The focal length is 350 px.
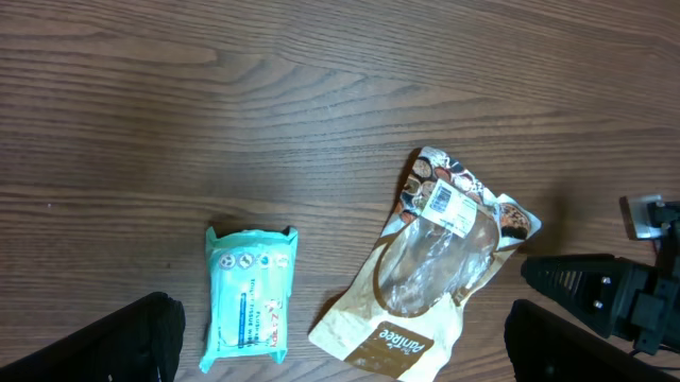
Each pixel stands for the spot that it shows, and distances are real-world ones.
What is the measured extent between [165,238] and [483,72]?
342mm

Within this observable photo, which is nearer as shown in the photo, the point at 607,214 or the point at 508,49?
the point at 508,49

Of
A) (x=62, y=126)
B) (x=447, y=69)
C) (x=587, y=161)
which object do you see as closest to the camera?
(x=62, y=126)

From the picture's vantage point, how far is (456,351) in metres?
0.392

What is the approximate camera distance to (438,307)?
1.138 feet

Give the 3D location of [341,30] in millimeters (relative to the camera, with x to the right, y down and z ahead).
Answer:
(0, -145, 307)

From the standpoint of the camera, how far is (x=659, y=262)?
28.4 centimetres

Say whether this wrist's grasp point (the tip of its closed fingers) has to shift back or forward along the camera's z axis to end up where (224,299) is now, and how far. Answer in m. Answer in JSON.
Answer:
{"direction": "forward", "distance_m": 0.191}

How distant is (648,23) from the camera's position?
15.74 inches

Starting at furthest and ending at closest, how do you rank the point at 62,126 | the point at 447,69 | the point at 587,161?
the point at 587,161 > the point at 447,69 > the point at 62,126

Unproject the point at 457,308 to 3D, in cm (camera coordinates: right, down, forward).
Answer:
(12.3, 12.4, 36.7)

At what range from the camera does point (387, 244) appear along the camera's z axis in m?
0.337

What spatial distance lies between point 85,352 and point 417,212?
0.937ft

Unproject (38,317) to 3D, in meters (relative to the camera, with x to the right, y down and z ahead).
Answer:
(-0.245, 0.102, 0.276)

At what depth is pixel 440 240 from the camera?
315 millimetres

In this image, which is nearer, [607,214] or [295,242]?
[295,242]

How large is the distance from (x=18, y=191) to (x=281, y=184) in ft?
0.651

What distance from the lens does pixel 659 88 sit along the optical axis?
418 millimetres

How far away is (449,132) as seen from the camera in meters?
0.350

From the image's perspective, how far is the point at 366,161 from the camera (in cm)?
33.0

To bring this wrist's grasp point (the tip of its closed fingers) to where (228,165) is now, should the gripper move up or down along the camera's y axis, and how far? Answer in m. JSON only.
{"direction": "up", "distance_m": 0.057}

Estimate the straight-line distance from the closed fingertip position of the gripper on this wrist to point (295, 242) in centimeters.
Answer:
22.2

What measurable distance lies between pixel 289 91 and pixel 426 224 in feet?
0.566

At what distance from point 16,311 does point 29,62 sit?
0.635ft

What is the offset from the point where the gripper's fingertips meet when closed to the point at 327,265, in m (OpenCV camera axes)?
(-0.013, 0.038, 0.240)

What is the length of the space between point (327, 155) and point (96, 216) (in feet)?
0.650

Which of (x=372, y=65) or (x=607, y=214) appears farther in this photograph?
(x=607, y=214)
